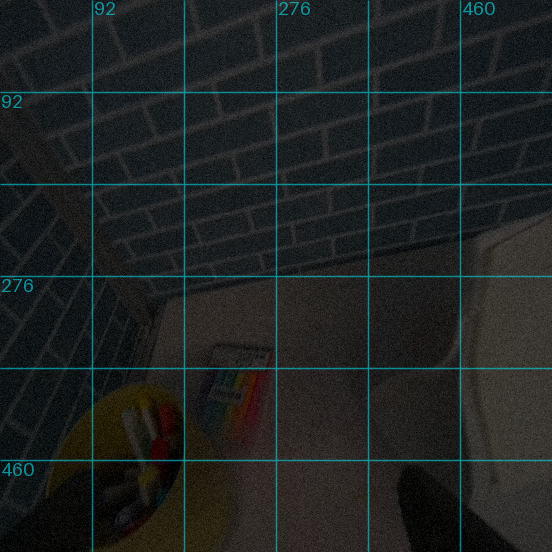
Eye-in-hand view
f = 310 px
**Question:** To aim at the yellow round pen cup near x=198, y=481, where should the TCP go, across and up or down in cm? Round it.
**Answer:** left 4, down 15

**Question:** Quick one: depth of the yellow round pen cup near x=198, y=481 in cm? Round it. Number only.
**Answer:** 25

